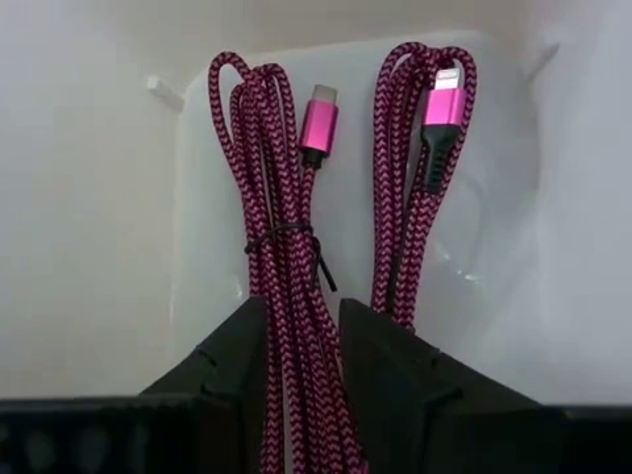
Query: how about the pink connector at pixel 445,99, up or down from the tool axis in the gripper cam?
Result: up
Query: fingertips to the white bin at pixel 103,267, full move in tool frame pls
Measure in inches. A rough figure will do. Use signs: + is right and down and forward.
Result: [-2, 0, 1]
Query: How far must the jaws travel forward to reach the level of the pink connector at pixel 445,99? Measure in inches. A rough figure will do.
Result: 1
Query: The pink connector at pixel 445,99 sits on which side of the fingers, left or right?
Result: right
